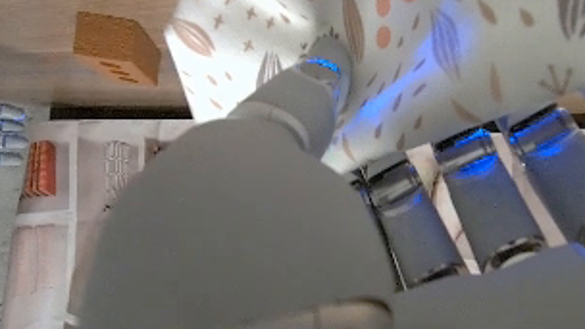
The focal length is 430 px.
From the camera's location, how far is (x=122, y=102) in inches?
35.52

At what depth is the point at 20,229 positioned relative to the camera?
935 millimetres

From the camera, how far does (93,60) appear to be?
43.3cm

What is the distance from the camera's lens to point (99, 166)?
94.4cm

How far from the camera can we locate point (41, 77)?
753 millimetres

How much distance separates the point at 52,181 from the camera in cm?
94.5

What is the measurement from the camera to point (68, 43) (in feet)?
1.766

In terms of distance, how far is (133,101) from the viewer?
0.862 meters

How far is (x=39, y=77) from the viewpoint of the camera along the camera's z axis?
75.5 centimetres
